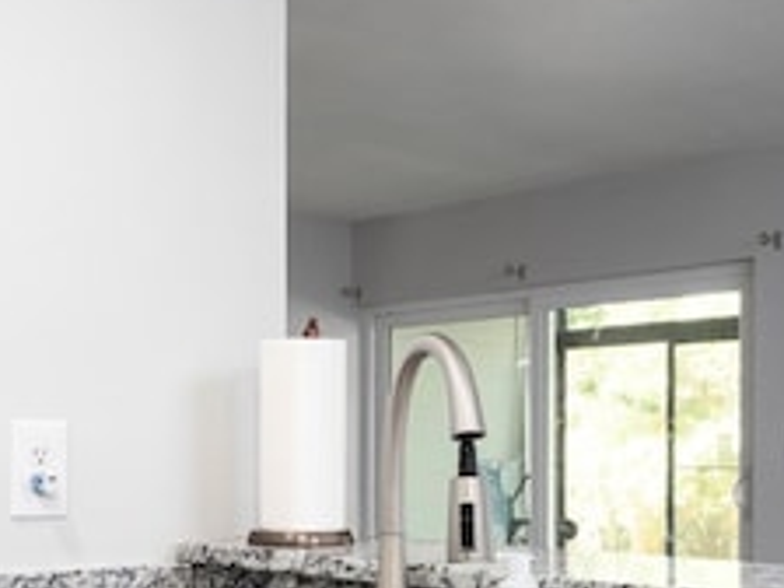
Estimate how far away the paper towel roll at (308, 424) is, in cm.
179.0
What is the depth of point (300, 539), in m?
1.788
